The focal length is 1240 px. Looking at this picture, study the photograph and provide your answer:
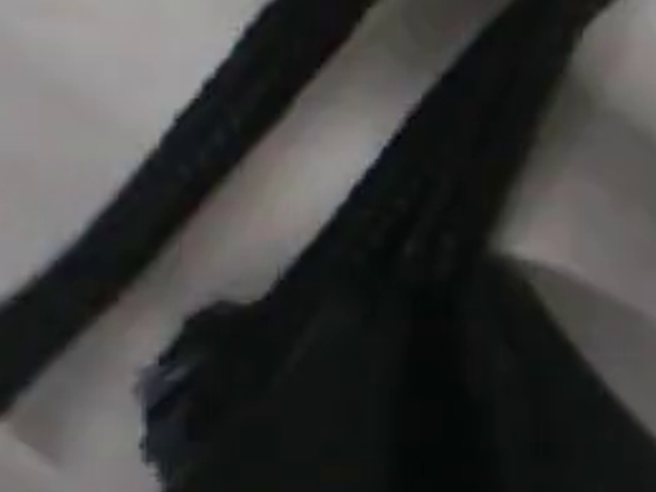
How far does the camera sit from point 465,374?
0.105m

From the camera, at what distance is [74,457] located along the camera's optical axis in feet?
0.480

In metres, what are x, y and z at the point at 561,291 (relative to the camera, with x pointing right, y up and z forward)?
(0.023, -0.004, 0.122)

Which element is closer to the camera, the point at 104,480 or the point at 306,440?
the point at 306,440

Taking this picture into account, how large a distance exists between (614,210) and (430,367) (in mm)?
23

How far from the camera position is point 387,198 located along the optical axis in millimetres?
117

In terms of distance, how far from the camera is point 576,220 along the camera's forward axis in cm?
11.9

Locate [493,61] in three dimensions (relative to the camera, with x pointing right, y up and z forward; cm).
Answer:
(1.5, 1.6, 10.9)

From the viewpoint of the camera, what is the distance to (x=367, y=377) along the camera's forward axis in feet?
0.311

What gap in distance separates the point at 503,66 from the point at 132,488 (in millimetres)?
67

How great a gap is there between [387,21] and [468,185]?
0.057 feet

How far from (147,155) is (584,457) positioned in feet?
0.206

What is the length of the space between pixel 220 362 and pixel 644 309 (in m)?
0.042

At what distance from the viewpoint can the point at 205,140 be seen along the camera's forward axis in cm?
11.6

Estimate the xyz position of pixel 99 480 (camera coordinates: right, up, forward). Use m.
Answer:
(-0.025, -0.026, 0.146)

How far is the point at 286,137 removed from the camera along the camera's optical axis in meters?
0.124

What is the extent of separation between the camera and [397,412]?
0.093 meters

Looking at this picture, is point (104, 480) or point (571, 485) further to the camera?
point (104, 480)

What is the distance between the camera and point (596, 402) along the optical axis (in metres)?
0.092
